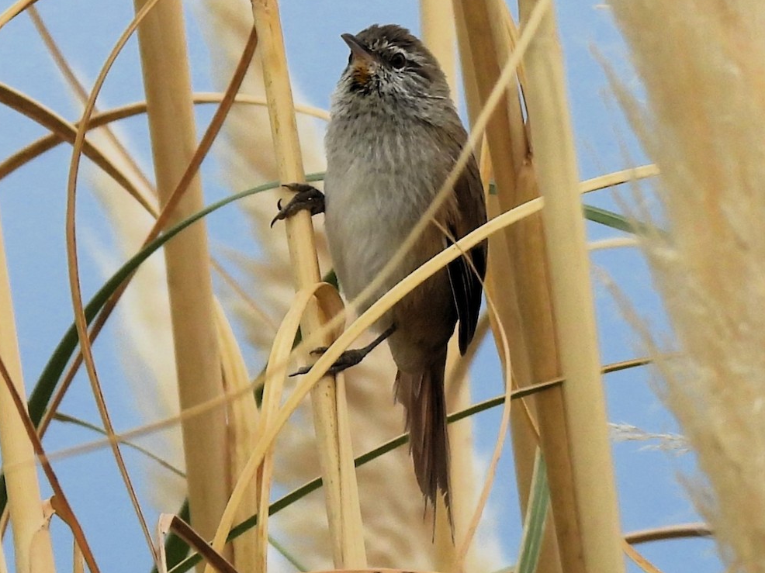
(1) What distance is the bird at <380, 217> from the camera at? I need it in inches.
Solution: 18.0 inches.
